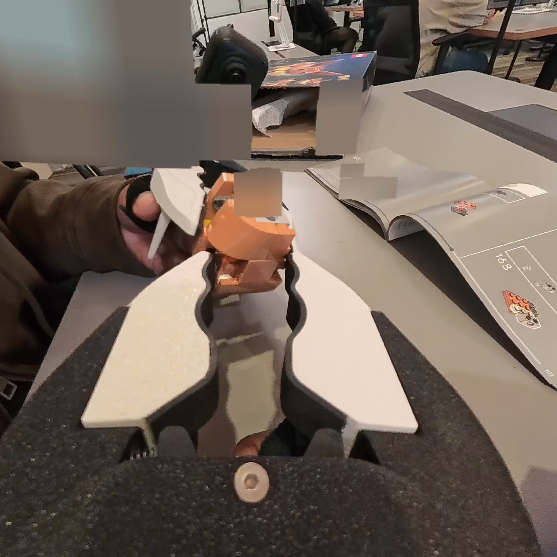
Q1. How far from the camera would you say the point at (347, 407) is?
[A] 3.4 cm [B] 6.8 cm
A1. B

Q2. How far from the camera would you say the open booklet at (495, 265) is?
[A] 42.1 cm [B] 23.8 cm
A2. B

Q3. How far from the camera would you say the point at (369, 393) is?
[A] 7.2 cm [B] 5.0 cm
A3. A

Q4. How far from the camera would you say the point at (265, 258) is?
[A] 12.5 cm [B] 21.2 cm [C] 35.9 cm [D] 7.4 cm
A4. A

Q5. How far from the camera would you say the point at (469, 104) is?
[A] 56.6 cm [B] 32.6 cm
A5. A

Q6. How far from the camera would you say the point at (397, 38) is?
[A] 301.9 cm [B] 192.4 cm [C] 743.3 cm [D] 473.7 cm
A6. B

